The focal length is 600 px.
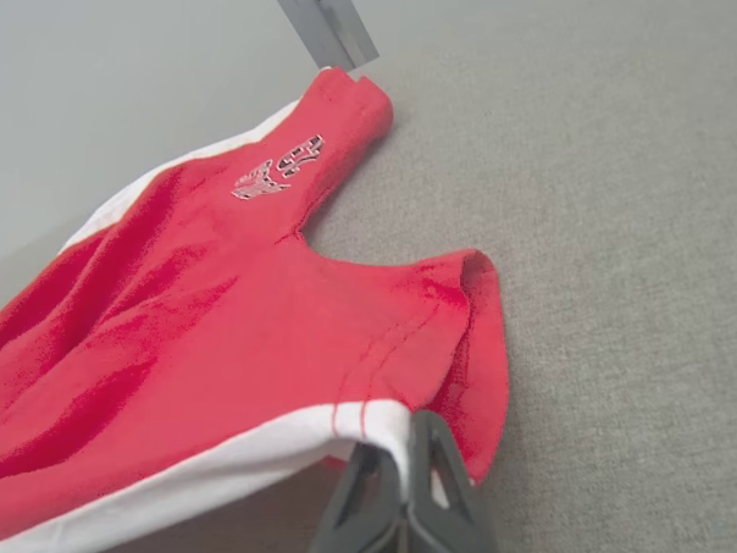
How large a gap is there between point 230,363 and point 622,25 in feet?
0.865

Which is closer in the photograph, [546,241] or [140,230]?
[546,241]

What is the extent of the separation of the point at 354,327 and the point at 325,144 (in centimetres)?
16.0

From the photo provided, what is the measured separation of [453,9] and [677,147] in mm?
518

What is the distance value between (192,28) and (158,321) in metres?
0.552

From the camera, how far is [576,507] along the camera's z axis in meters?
0.156

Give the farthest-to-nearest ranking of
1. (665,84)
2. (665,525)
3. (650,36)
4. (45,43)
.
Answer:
(45,43), (650,36), (665,84), (665,525)

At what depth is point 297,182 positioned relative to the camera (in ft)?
1.066

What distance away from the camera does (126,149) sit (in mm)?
852

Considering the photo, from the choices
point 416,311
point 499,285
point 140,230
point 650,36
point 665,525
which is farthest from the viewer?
point 140,230

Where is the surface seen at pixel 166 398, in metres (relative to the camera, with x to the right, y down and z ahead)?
(-0.080, 0.048, 0.238)

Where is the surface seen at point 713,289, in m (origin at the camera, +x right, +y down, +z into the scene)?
(0.106, 0.004, 0.182)

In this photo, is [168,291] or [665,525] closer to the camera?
[665,525]

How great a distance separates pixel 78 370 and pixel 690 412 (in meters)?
0.251

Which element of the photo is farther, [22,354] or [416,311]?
[22,354]

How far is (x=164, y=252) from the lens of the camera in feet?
1.131

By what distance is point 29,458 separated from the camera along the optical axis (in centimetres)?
25.1

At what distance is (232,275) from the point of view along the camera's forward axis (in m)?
0.291

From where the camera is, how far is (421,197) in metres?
0.294

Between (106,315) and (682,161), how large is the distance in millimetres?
289

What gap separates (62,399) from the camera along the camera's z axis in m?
0.264

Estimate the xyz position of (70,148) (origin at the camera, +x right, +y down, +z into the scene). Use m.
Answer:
(-0.397, -0.167, 0.859)

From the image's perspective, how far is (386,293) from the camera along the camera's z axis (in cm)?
22.3
